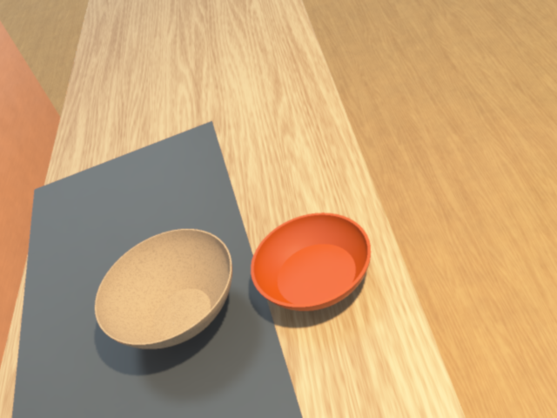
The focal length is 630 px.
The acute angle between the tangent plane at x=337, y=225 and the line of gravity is 29°.
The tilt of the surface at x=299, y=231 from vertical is 33°.
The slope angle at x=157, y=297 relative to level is 39°.
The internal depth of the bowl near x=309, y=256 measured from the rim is 0.031 meters.
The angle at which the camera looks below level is 41°.
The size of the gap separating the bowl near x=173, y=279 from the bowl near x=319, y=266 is 0.022 meters.
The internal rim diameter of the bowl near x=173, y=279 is 0.162 meters.
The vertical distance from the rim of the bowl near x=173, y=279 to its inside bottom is 0.058 meters.
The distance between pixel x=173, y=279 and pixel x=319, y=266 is 0.186 meters.
